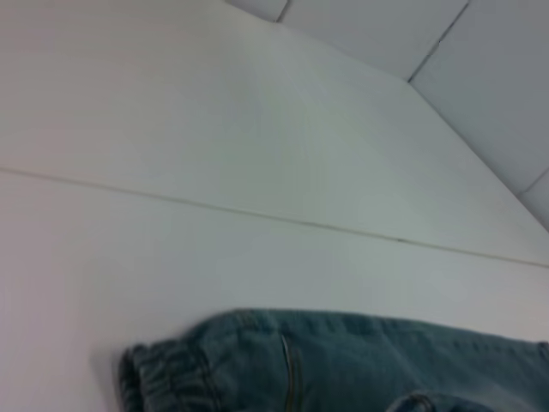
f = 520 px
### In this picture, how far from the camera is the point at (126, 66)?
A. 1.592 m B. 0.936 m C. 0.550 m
C.

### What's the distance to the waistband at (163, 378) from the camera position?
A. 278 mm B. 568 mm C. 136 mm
A.

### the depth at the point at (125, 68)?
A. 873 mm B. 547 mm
B.

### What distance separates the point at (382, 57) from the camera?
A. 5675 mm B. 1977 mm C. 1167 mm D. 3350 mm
C.

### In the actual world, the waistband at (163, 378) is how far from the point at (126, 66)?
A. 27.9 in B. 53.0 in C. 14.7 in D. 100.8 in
C.

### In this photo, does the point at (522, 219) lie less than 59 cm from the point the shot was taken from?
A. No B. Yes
A.

